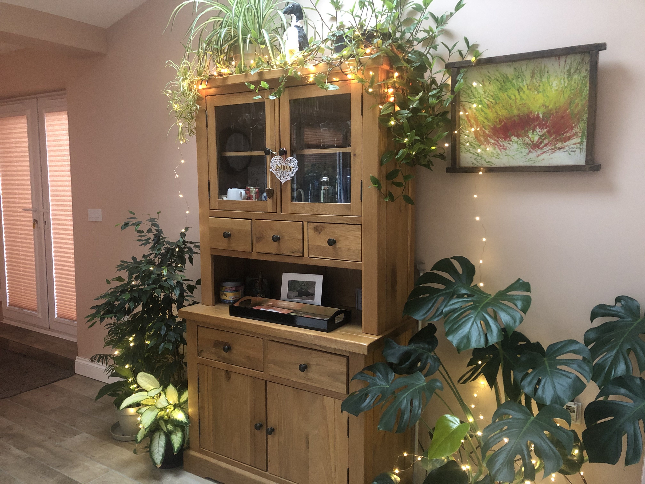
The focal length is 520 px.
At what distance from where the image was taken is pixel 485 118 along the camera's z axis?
2057mm

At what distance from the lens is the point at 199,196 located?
2.43 m

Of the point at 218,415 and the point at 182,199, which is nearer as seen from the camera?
the point at 218,415

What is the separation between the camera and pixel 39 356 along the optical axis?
400 cm

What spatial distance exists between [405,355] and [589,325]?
0.71 metres

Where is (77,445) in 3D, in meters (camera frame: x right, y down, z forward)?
(-1.30, 1.08, 2.75)

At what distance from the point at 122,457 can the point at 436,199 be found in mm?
2021

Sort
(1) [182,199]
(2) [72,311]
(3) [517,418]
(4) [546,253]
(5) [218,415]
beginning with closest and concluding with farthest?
(3) [517,418] < (4) [546,253] < (5) [218,415] < (1) [182,199] < (2) [72,311]

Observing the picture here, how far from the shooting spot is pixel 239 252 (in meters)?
2.35

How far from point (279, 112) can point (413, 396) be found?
1.21 m

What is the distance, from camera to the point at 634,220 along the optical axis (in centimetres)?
184

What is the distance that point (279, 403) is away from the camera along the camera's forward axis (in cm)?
219

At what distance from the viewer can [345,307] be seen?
2.42m

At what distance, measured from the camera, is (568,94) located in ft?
6.15

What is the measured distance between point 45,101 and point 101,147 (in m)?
1.02

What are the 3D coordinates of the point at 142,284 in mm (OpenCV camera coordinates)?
(-894, 212, 2572)

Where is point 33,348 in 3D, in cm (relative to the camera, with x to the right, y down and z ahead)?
(-225, 83, 404)

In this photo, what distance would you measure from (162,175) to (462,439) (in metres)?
2.28

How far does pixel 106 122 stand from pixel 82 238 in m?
0.83

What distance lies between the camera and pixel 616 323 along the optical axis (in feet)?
5.75

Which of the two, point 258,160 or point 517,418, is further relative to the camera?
point 258,160

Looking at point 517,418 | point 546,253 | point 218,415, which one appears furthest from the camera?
point 218,415

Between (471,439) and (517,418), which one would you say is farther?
(471,439)
